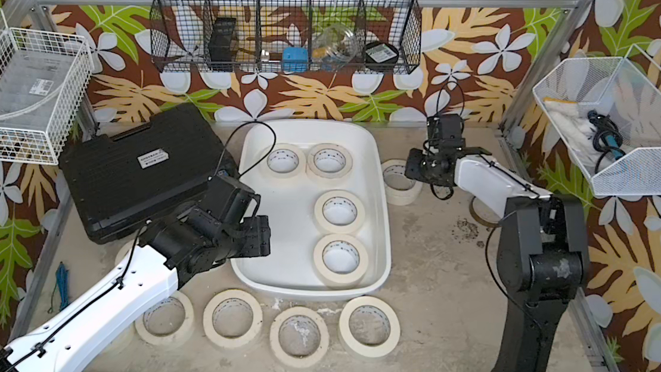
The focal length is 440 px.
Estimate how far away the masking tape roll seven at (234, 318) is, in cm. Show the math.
True span ≈ 11.2 cm
Edges: (208, 331), (259, 305)
Span in the image = √((259 - 208)² + (331 - 305)²) = 57 px
Depth = focal length · true span / span in the image = 440 · 11.2 / 57 = 86.5 cm
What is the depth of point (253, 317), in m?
0.85
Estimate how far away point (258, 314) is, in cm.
86.0
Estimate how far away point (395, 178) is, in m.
1.11
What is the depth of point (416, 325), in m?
0.88
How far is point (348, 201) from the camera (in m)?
1.03
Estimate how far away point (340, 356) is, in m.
0.84
